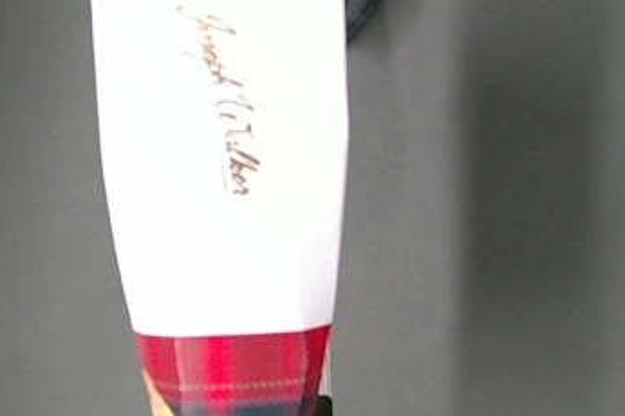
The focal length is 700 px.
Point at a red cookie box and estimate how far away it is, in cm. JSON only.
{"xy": [221, 116], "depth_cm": 10.5}
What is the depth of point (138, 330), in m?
0.11
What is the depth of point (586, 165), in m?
0.41
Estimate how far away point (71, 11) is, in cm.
47.4
